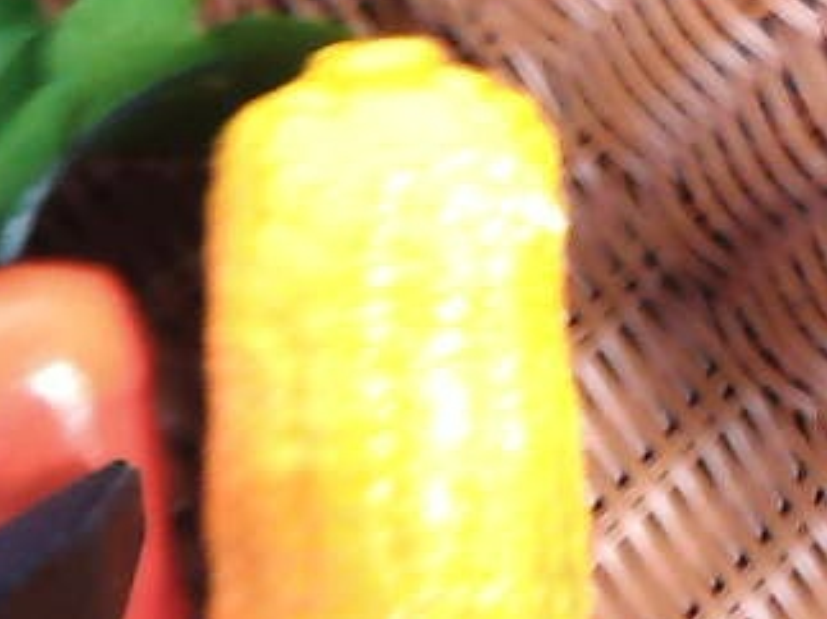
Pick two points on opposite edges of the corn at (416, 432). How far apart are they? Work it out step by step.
Real size ≈ 4.4 cm
Edge pixels: (205, 448), (581, 421)
Size in the image = √((581 − 205)² + (448 − 421)²) = 377 px
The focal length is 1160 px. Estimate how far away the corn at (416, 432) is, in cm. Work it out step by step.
Distance from the camera = focal length × real size ÷ size in the image = 1160 × 4.4 ÷ 377 = 13.5 cm
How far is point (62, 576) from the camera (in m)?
0.104
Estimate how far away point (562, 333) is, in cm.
14.1
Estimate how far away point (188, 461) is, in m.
0.149
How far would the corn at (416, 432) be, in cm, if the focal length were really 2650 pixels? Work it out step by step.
Distance from the camera = focal length × real size ÷ size in the image = 2650 × 4.4 ÷ 377 = 30.9 cm
